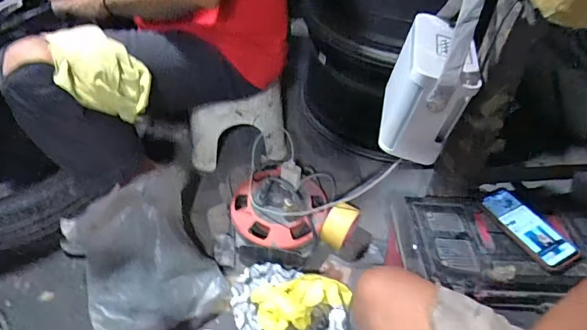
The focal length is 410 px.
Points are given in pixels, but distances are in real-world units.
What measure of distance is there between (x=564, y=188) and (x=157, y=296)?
0.828 metres

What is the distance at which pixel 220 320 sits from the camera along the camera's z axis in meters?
0.778

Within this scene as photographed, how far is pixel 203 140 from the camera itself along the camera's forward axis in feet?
3.161

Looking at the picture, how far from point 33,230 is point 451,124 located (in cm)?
80.0

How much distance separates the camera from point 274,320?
0.719 meters

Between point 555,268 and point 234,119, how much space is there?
66.2cm

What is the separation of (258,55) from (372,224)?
501 mm

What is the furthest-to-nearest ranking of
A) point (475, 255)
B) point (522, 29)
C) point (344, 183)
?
point (344, 183)
point (475, 255)
point (522, 29)

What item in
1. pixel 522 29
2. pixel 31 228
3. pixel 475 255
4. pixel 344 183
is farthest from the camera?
pixel 344 183

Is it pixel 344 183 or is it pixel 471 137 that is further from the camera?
pixel 344 183

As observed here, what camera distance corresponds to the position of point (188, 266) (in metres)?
0.763

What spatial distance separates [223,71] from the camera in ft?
2.483

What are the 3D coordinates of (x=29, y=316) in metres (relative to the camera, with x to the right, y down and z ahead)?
(-0.485, 0.278, 0.757)

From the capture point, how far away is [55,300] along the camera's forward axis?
785 mm

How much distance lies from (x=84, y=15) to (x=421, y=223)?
2.330 feet

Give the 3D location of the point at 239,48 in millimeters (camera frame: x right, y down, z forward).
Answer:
(-100, -215, 754)

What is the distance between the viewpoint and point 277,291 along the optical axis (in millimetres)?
731

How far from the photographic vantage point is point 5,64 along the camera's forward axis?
0.542 metres

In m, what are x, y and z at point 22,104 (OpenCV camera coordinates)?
(-0.368, -0.082, 0.549)

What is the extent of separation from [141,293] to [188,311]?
0.088 meters

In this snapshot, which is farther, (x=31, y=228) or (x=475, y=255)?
(x=31, y=228)

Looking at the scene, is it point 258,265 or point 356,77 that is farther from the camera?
point 356,77

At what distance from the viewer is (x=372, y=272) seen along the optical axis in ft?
2.029
